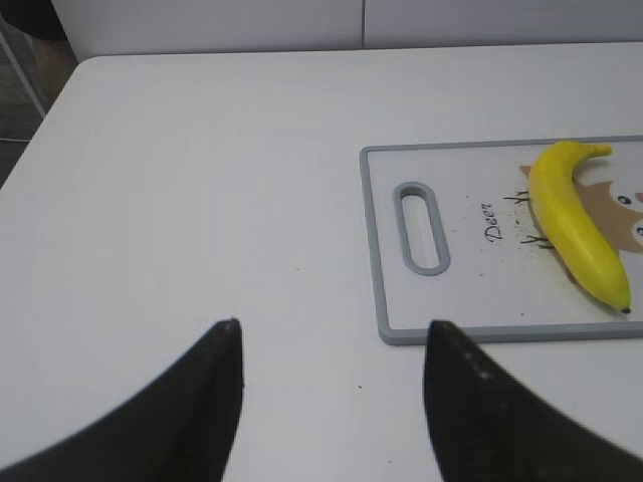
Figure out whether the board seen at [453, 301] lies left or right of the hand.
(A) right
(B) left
(A) right
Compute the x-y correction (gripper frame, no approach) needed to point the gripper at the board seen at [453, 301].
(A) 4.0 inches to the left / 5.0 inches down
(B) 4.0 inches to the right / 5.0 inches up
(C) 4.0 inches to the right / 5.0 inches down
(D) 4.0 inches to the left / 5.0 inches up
(C) 4.0 inches to the right / 5.0 inches down
